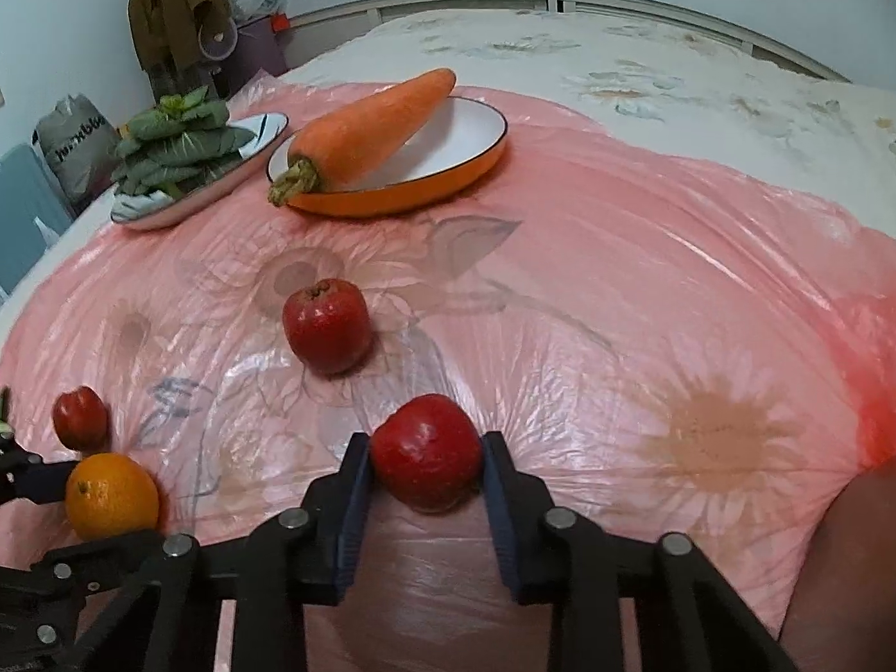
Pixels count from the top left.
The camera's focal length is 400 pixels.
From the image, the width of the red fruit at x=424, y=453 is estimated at 3.1 cm.
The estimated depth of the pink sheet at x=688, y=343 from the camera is 13.1 cm.
